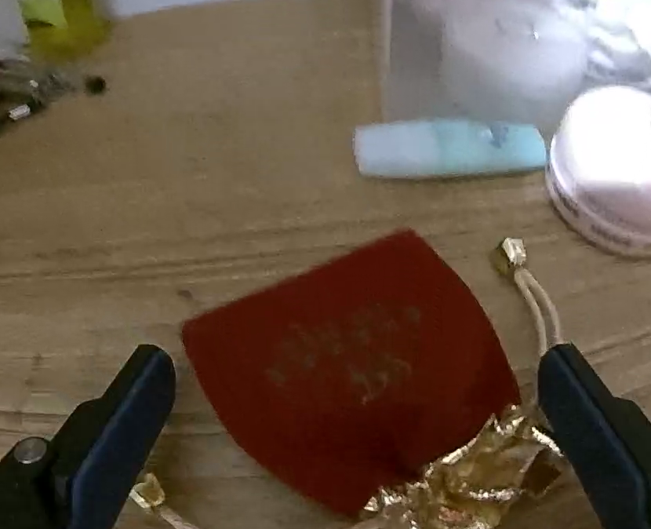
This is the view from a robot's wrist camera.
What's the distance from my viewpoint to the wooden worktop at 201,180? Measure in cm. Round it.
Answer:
It's roughly 17 centimetres from the lens.
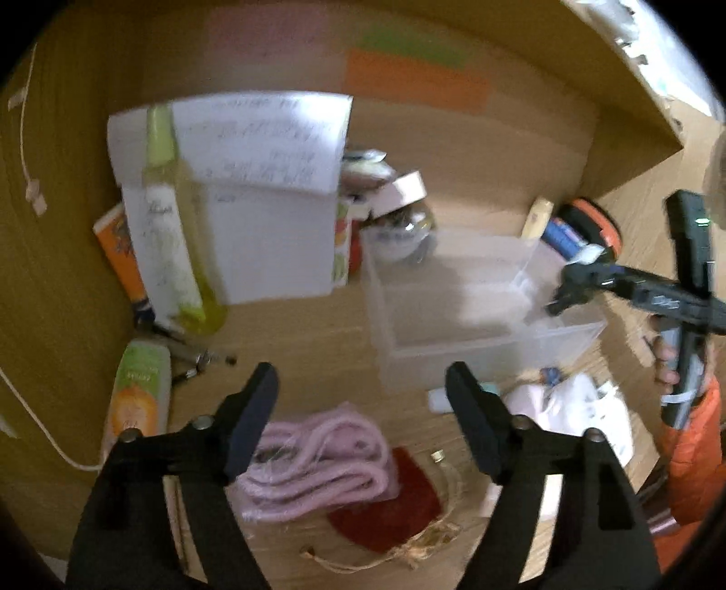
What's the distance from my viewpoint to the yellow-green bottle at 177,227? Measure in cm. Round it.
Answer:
It's roughly 18 centimetres from the lens.
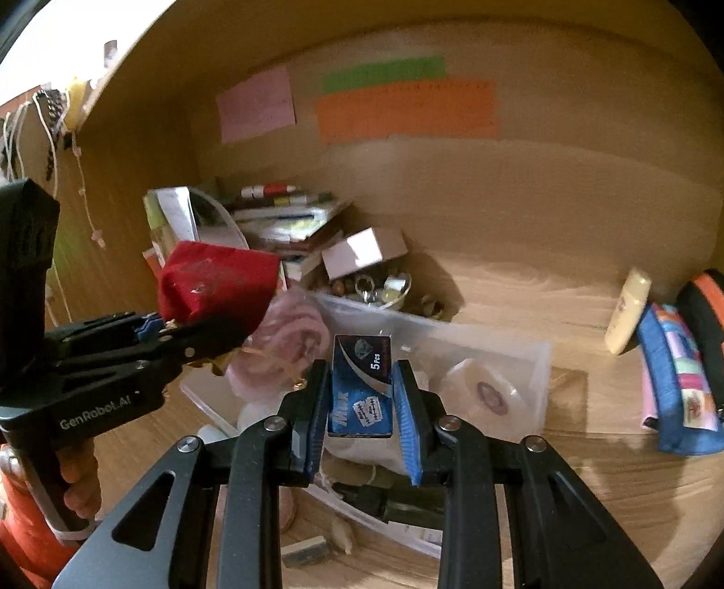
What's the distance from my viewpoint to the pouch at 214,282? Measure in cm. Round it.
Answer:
It's roughly 15 centimetres from the lens.
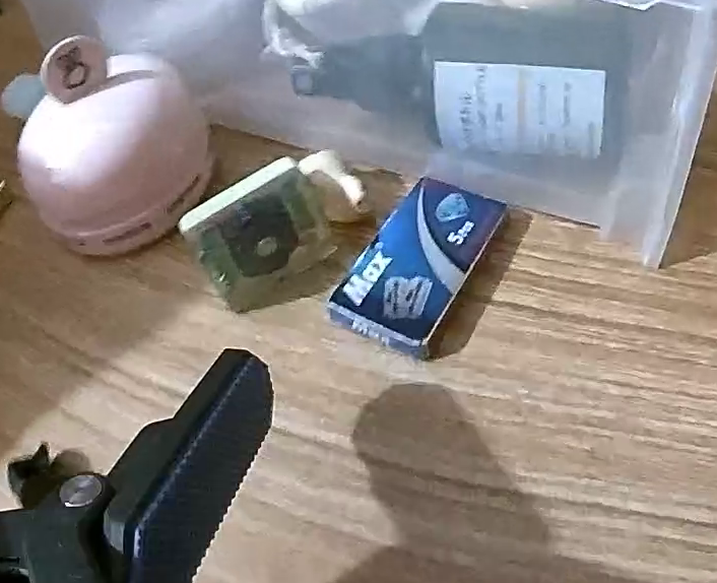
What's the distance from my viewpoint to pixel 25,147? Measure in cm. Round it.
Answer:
It's roughly 17 centimetres from the lens.
